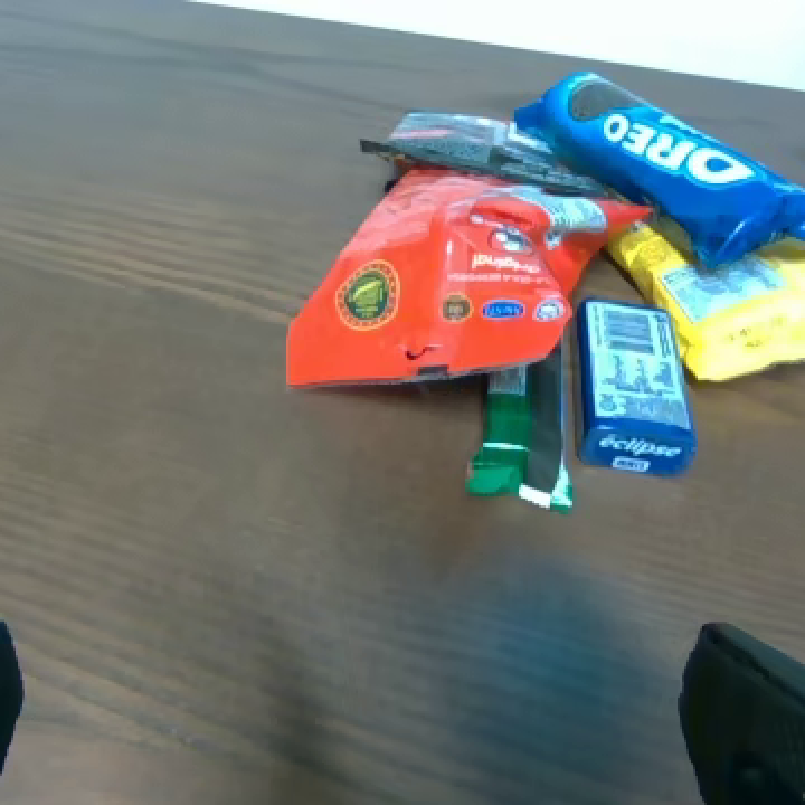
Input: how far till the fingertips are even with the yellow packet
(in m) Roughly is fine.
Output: 0.22 m
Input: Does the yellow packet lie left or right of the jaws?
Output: right
